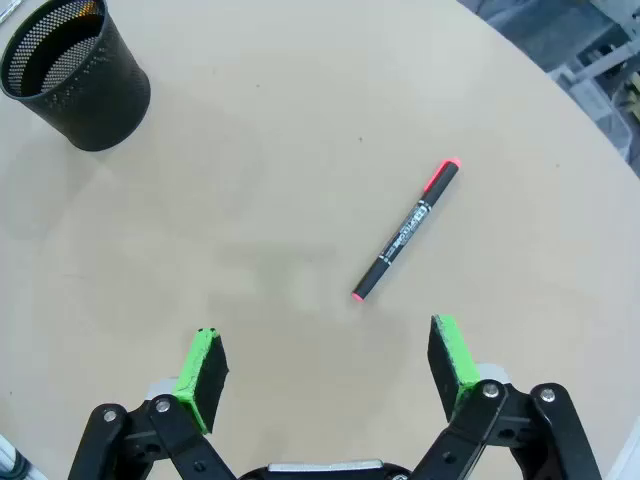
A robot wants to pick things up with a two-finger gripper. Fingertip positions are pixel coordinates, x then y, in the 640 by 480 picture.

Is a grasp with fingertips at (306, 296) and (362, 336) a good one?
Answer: No

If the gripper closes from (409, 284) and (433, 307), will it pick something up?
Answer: No

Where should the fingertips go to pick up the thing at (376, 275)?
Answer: [[390, 213], [423, 241]]

